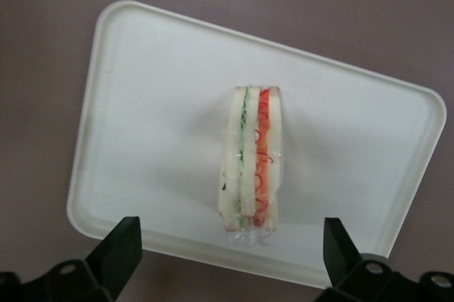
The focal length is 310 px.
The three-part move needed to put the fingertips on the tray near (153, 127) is 10.1 cm to the left, 1.7 cm up and 18.0 cm forward.
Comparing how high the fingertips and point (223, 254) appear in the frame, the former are higher.
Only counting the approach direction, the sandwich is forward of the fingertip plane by 11.9 cm.
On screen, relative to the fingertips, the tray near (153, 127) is higher.
